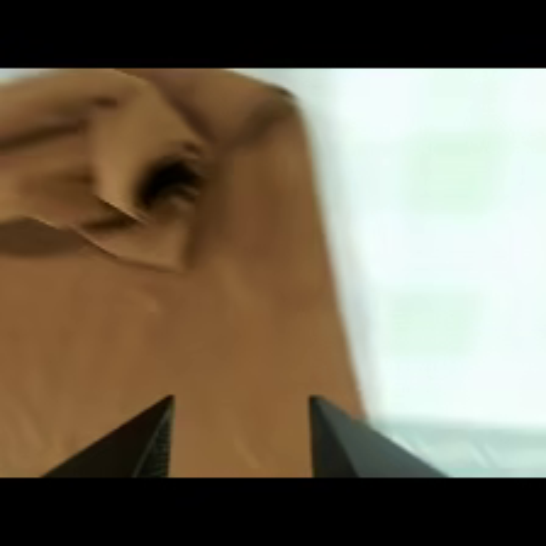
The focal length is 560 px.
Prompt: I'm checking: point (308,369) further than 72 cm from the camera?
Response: no

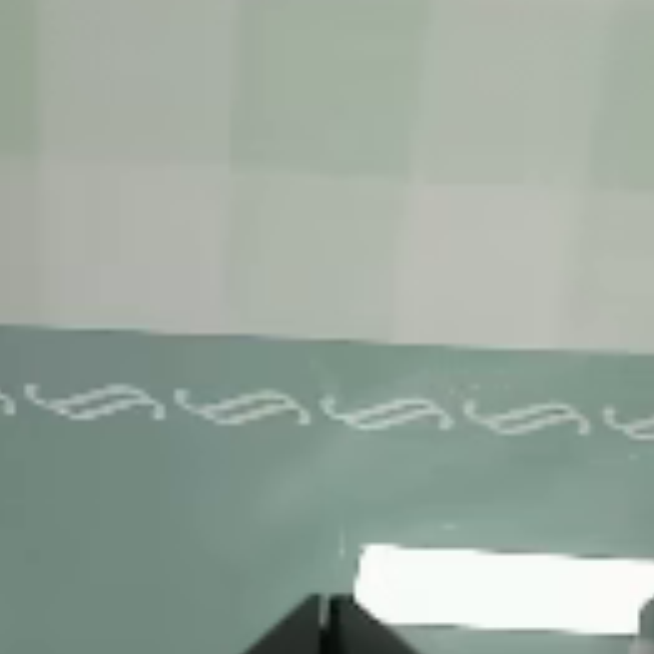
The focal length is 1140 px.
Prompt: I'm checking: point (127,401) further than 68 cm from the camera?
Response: no

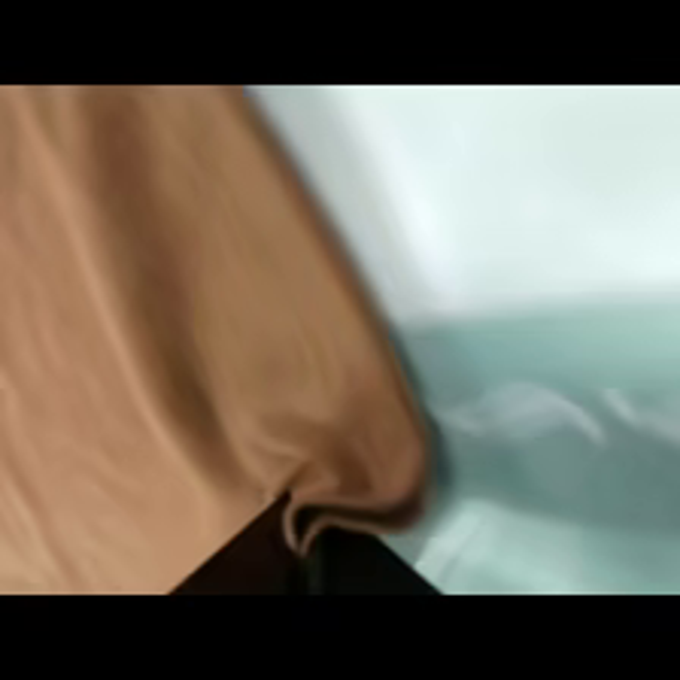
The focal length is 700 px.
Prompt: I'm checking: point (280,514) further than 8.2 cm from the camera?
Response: yes

